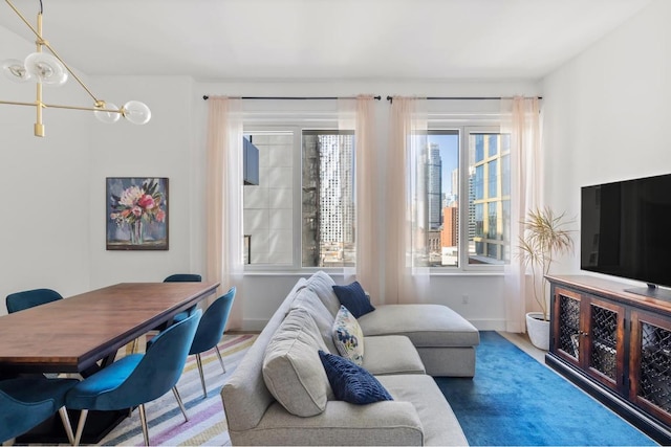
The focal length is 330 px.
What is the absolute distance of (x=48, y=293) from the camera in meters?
2.63

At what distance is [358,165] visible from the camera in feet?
12.4

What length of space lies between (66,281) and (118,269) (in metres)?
0.48

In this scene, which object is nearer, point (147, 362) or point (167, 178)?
point (147, 362)

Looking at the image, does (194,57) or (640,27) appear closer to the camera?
(640,27)

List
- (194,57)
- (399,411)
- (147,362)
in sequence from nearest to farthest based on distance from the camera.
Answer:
(399,411) → (147,362) → (194,57)

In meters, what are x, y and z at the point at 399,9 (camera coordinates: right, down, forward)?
(0.50, -1.66, 2.56)

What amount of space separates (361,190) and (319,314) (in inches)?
75.6

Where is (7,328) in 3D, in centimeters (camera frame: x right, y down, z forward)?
(-175, 56, 175)

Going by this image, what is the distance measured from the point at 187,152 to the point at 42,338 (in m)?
2.60

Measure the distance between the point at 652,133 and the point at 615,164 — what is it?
37 cm

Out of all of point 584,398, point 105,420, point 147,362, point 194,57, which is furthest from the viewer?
point 194,57

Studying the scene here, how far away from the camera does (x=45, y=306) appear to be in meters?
2.22

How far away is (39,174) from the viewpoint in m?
3.13

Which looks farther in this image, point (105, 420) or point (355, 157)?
point (355, 157)

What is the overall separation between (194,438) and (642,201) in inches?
130

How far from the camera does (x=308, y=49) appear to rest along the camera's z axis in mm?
3150

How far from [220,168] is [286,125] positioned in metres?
0.94

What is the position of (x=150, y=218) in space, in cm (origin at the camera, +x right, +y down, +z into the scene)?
(-212, -6, 377)

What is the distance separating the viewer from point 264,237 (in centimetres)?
410

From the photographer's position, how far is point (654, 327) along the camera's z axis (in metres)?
2.01

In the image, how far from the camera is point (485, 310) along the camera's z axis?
154 inches

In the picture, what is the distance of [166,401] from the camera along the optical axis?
2342 mm
